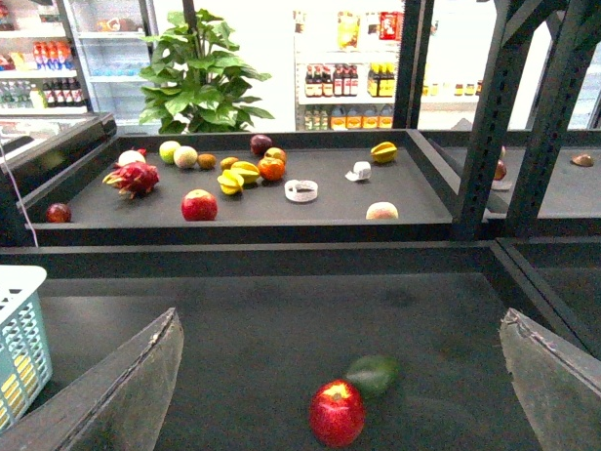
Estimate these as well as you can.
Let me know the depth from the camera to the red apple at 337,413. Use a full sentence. The range from the camera to the red apple at 337,413 is 49.2 cm.
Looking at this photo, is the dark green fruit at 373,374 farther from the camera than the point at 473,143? no
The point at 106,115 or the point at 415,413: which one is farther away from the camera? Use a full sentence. Ranking the point at 106,115 and the point at 415,413 by depth, the farther comes out as the point at 106,115.
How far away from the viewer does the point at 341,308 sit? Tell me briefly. The depth of the point at 341,308 is 74.8 cm.
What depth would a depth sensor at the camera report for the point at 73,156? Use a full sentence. The range from the camera to the point at 73,156 is 133.2 cm.
